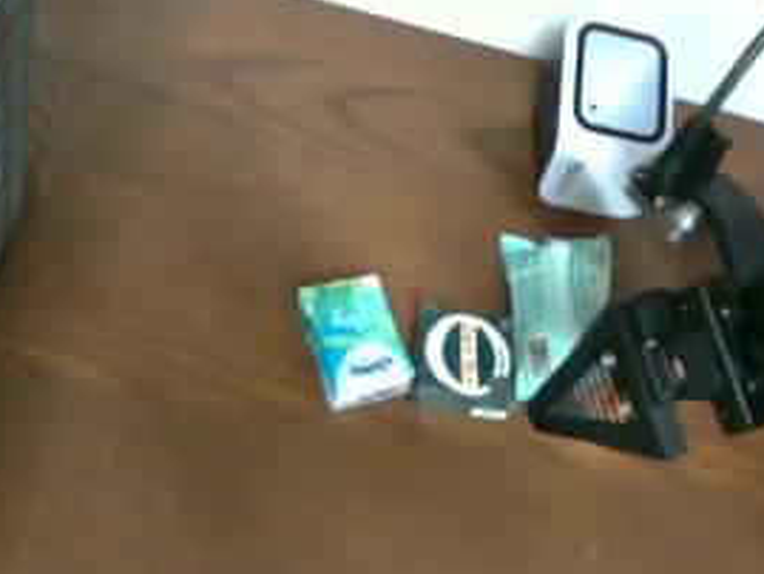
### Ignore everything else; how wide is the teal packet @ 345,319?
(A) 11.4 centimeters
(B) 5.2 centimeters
B

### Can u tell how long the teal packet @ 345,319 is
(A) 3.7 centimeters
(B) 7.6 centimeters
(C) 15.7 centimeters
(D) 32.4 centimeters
B

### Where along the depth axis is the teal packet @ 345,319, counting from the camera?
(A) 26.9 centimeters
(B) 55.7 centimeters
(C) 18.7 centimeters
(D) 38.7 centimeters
B

